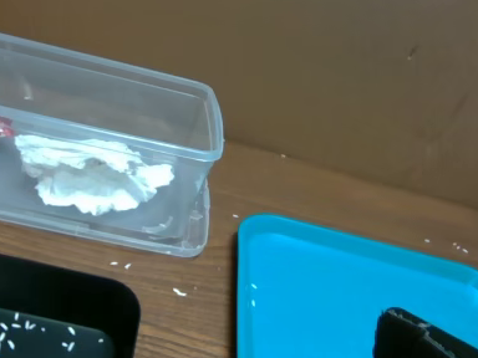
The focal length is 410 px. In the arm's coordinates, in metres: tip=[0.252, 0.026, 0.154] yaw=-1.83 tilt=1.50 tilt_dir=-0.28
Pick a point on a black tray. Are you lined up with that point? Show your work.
Black tray: at (18, 285)
Where the gripper would land, going straight down: below the picture
Offset right in the picture ≈ -0.075 m
Offset up in the picture ≈ 0.128 m
Picture right, in the arm's axes = (cos(yaw), sin(yaw)) = (cos(-1.83), sin(-1.83)) = (-0.256, -0.967)
Picture up, in the arm's axes = (-sin(yaw), cos(yaw)) = (0.967, -0.256)
Move = offset right * picture right + offset up * picture up = -0.075 * (-0.256, -0.967) + 0.128 * (0.967, -0.256) = (0.143, 0.040) m
New position = tip + move = (0.252, 0.026) + (0.143, 0.040) = (0.395, 0.066) m
Length of the move = sqrt(0.143^2 + 0.040^2) = 0.148 m
Lined up (within 0.02 m)? 0.148 >= 0.02, so no
